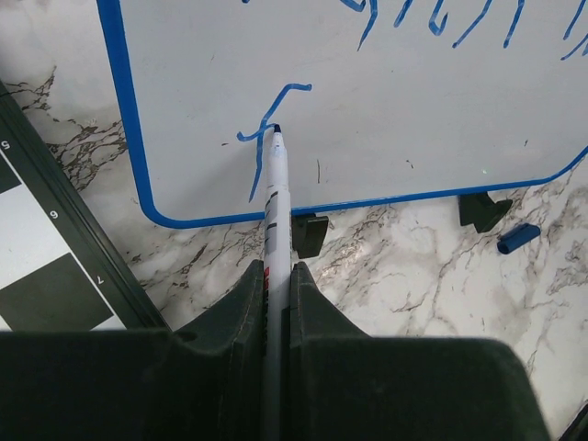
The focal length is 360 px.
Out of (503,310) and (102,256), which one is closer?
(102,256)

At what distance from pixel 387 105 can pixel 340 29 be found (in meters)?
0.046

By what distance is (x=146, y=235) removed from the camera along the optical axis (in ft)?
0.639

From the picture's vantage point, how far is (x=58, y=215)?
0.161 m

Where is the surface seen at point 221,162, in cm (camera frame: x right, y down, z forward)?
(-3.4, -2.9, 16.4)

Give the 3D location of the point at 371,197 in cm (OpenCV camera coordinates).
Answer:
(4.6, -1.6, 22.0)

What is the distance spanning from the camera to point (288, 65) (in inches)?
5.39

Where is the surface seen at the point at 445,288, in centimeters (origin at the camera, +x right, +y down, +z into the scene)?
(11.3, 4.9, 27.3)

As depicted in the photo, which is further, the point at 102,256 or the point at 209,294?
the point at 209,294

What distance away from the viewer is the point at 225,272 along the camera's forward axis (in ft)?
0.690

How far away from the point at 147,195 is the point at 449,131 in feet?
0.522

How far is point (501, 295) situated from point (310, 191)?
0.205 meters

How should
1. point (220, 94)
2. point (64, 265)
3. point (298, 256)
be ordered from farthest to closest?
point (298, 256) → point (64, 265) → point (220, 94)

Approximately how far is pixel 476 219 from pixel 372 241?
85mm

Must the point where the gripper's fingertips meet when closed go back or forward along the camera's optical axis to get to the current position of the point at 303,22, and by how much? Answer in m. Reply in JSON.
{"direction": "back", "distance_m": 0.023}

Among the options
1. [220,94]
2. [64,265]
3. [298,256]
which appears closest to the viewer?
[220,94]

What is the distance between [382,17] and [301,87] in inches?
1.54

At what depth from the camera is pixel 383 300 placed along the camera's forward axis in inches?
9.90

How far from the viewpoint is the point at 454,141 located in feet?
0.663

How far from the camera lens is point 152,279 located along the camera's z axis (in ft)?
0.639

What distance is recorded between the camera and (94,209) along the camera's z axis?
18.6cm

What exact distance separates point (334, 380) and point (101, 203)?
0.621 feet

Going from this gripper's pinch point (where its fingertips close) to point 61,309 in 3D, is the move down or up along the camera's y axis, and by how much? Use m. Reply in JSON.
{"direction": "down", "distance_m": 0.019}

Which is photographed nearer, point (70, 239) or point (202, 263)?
point (70, 239)

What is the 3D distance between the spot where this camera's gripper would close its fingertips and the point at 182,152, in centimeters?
6.5

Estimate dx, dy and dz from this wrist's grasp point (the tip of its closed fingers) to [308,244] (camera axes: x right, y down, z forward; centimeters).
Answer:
(1.3, -0.7, 5.8)

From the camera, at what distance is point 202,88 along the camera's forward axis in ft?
0.437
